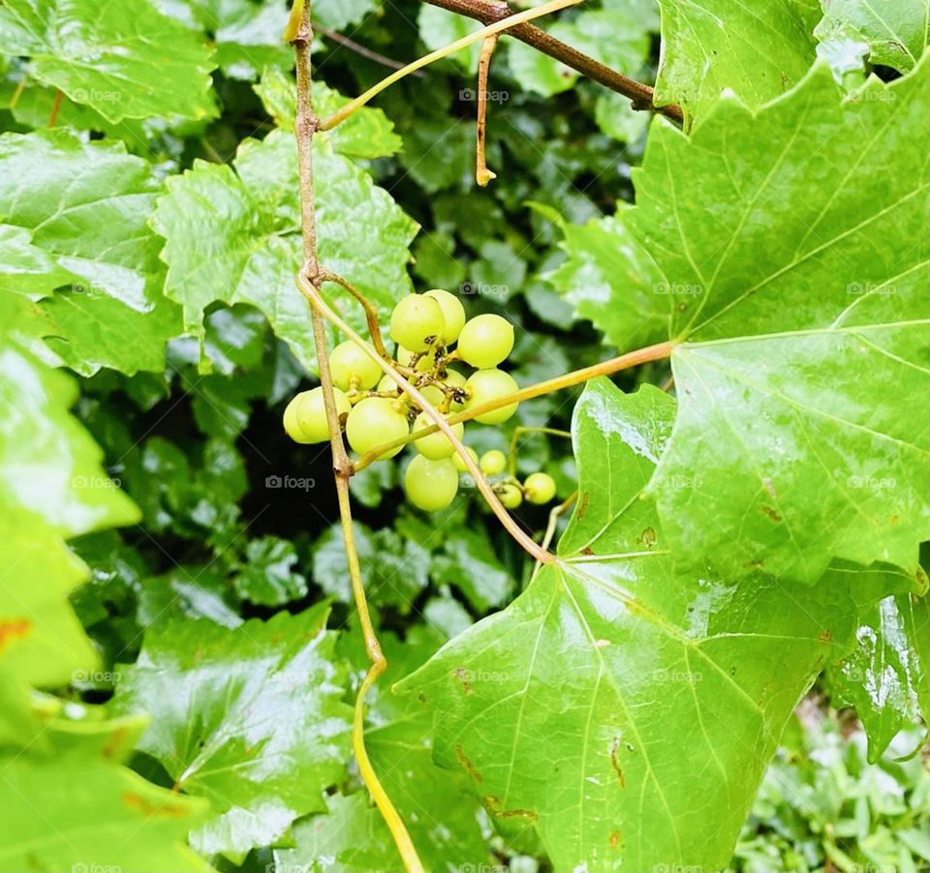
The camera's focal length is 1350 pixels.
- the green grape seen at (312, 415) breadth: 1.4 cm
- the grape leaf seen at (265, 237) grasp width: 8.0 cm
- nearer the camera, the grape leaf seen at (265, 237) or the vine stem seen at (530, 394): The vine stem
